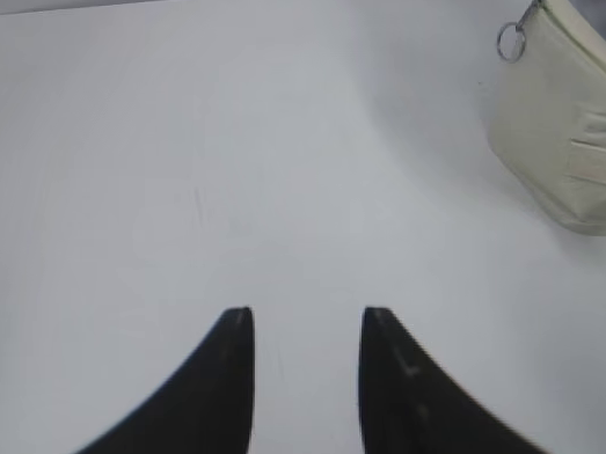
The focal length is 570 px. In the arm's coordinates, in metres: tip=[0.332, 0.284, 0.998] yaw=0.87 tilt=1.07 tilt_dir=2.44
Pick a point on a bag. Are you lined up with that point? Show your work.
Bag: at (577, 125)
Spot straight below the gripper: below the image
Offset right in the image ~ 0.179 m
Offset up in the image ~ 0.225 m
Image right, in the arm's axes = (cos(yaw), sin(yaw)) = (cos(0.87), sin(0.87)) = (0.645, 0.764)
Image up, in the arm's axes = (-sin(yaw), cos(yaw)) = (-0.764, 0.645)
Move = offset right * image right + offset up * image up = 0.179 * (0.645, 0.764) + 0.225 * (-0.764, 0.645) = (-0.056, 0.282) m
Goal = tip + move = (0.332, 0.284) + (-0.056, 0.282) = (0.276, 0.566) m
Length of the move = sqrt((-0.056)**2 + 0.282**2) = 0.288 m
Lined up (within 0.02 m)? 0.288 >= 0.02, so no
